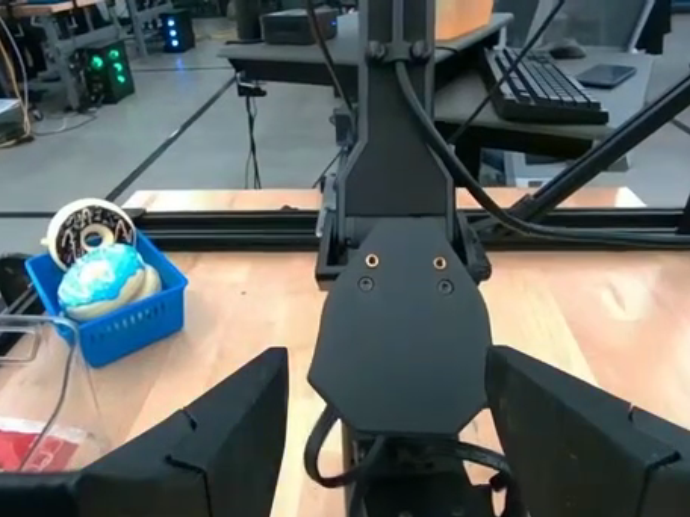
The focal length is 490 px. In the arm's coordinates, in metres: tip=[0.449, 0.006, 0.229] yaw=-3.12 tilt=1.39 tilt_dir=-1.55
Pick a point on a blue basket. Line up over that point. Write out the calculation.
Blue basket: at (139, 324)
Going straight down, the gripper lands: below the picture
Offset right in the picture: about -0.195 m
Offset up in the picture: about 0.269 m
Picture right, in the arm's axes = (cos(yaw), sin(yaw)) = (cos(-3.12), sin(-3.12)) = (-1.000, -0.022)
Picture up, in the arm's axes = (-sin(yaw), cos(yaw)) = (0.022, -1.000)
Move = offset right * picture right + offset up * picture up = -0.195 * (-1.000, -0.022) + 0.269 * (0.022, -1.000) = (0.201, -0.265) m
New position = tip + move = (0.449, 0.006) + (0.201, -0.265) = (0.650, -0.259) m
Distance to move = sqrt(0.201^2 + (-0.265)^2) = 0.333 m
Lined up already (within 0.02 m)? 0.333 >= 0.02, so no
